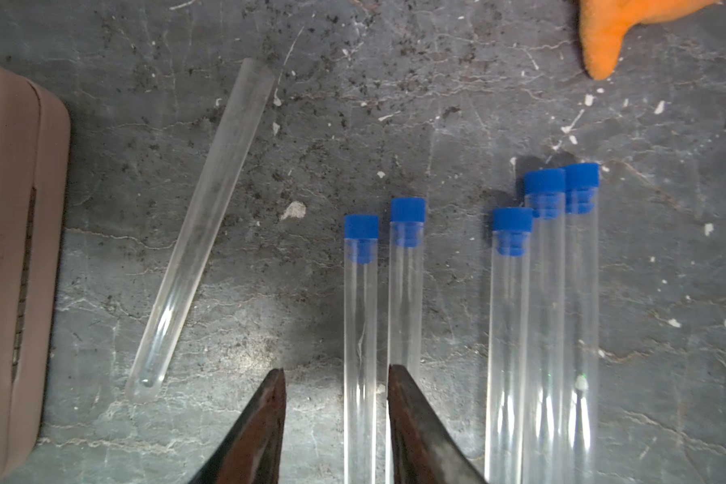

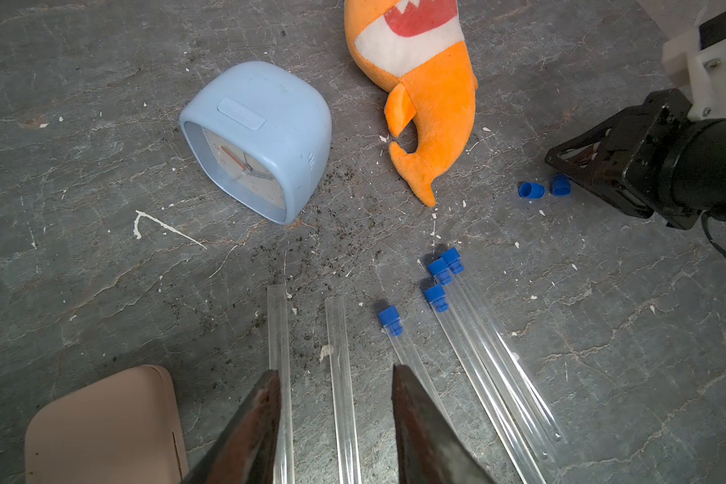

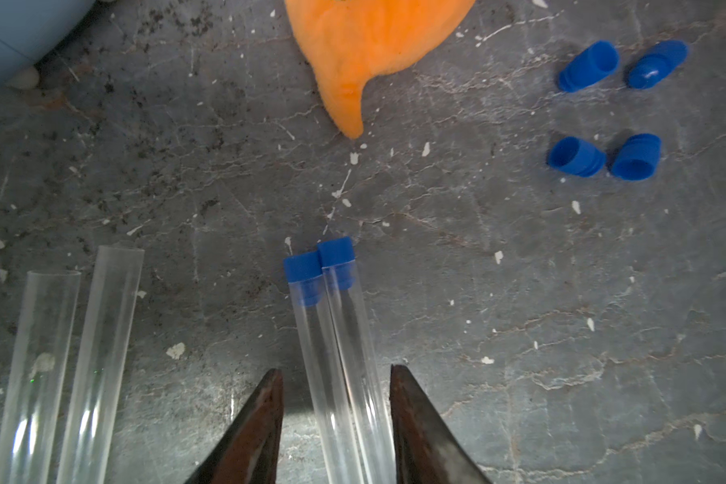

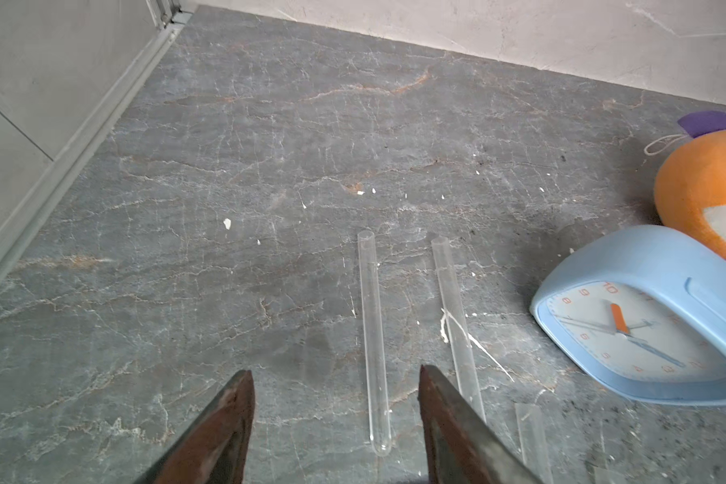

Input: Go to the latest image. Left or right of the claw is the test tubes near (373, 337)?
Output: right
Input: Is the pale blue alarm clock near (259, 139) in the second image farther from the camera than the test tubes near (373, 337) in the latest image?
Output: Nope
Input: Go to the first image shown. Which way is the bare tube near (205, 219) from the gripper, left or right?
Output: left
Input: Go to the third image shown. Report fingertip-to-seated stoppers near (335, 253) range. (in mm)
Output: 47
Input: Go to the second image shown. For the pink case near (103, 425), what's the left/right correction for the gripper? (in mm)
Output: left 138
